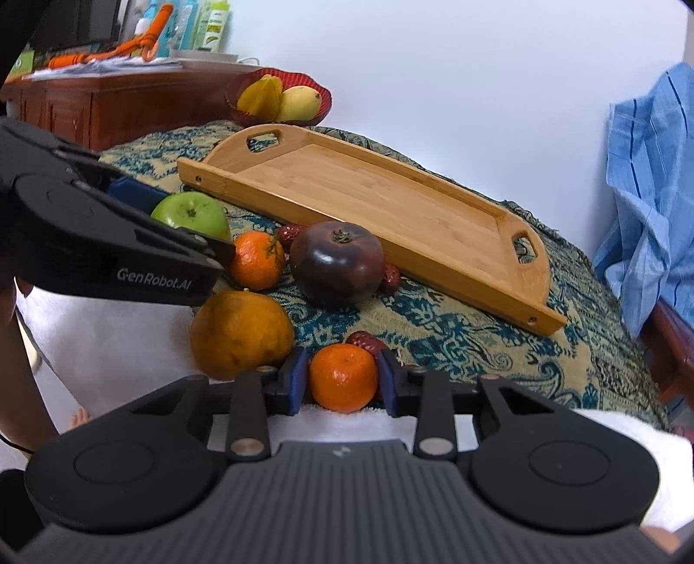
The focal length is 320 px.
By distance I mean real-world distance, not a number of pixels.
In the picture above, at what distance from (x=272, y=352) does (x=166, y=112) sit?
0.579 metres

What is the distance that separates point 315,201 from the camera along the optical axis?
12.29 inches

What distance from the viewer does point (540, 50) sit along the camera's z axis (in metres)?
0.520

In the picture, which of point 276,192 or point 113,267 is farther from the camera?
point 276,192

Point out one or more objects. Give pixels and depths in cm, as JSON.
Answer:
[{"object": "white towel", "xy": [122, 343], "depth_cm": 14.4}, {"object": "green apple", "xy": [191, 215], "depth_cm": 18.3}, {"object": "small orange mandarin", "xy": [343, 376], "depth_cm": 15.0}]

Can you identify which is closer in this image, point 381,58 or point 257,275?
point 257,275

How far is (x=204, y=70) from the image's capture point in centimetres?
52.1

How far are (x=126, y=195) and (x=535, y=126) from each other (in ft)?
2.674

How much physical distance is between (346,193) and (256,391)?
11.55 inches

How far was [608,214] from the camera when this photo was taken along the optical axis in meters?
0.639

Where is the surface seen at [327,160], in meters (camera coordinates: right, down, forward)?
(-0.023, -0.160, 0.425)

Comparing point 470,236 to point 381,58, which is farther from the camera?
point 381,58

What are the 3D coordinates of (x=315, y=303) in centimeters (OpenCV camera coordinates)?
(-1.9, 1.8, 22.3)

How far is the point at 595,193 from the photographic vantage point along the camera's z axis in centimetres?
63.2

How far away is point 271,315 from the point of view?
153 mm

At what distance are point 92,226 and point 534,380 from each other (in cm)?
27.8

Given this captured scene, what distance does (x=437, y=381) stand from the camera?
0.090m

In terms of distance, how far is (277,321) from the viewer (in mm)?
153
